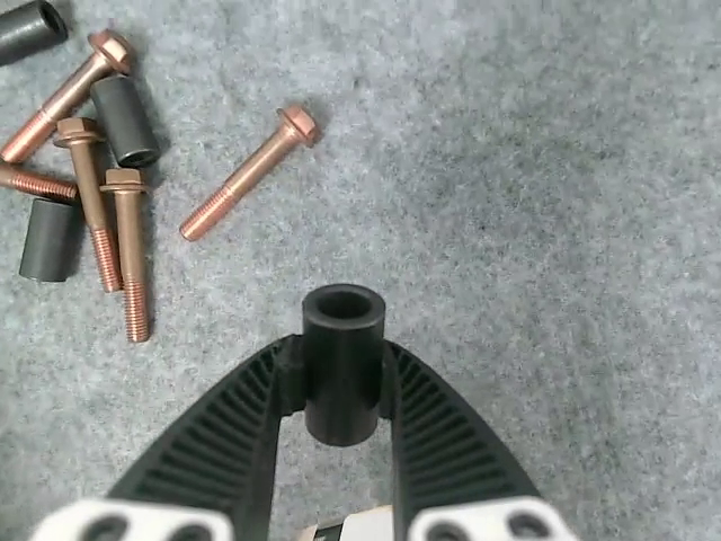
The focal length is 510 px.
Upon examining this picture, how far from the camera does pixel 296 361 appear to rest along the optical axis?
4.80 inches

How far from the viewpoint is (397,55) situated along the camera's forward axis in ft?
0.714

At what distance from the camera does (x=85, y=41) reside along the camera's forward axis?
0.747 feet

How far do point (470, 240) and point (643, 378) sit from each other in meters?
0.092

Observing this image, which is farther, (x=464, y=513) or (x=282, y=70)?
(x=282, y=70)

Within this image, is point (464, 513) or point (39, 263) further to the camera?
point (39, 263)

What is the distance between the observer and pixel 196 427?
3.75 inches

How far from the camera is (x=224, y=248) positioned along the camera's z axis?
22.5cm

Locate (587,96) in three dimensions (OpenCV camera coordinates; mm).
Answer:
(90, -73, 213)

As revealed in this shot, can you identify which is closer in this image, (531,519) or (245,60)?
(531,519)

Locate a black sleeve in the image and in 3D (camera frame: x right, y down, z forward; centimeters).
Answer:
(344, 339), at (-0.6, 1.6, 11.5)

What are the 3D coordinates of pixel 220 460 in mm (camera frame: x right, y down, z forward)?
(-26, 33, 88)

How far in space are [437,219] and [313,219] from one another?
0.177 feet

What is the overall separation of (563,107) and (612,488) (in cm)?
16.1

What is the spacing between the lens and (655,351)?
212 mm

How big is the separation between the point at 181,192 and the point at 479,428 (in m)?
0.178

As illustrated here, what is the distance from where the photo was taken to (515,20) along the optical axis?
21.4cm

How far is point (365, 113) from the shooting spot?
0.219 meters
